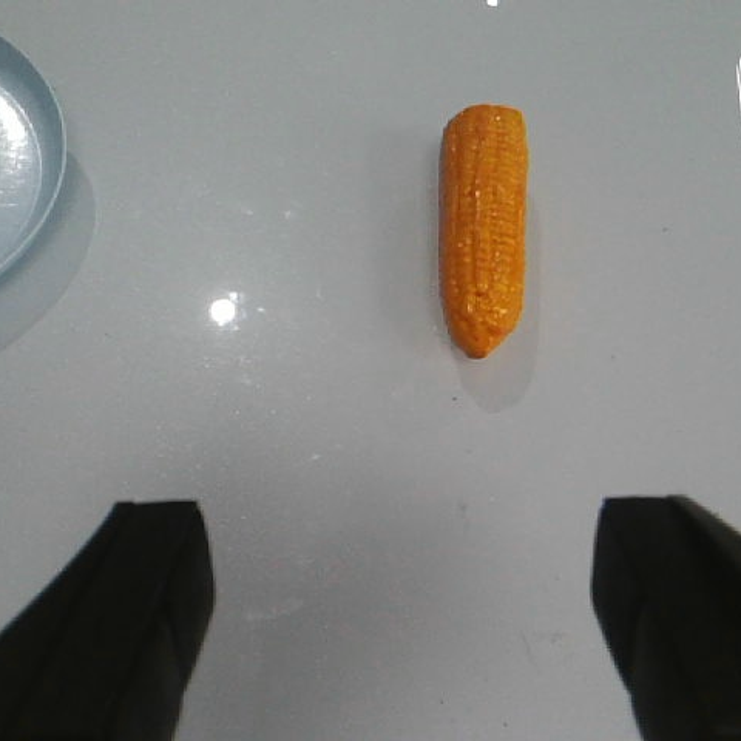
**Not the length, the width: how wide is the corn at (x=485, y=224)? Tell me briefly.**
About 0.040 m across.

